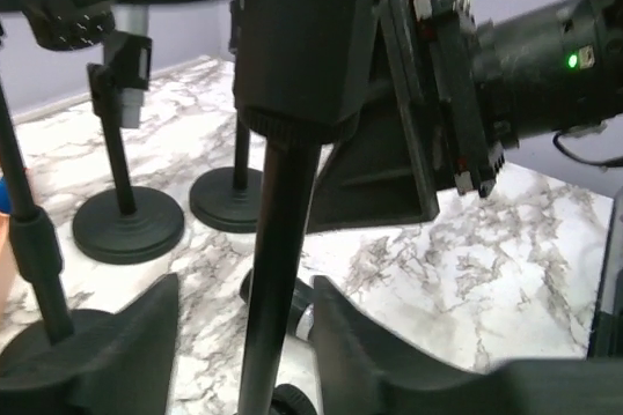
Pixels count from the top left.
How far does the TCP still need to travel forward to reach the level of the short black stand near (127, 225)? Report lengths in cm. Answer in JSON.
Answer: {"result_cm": 20.6}
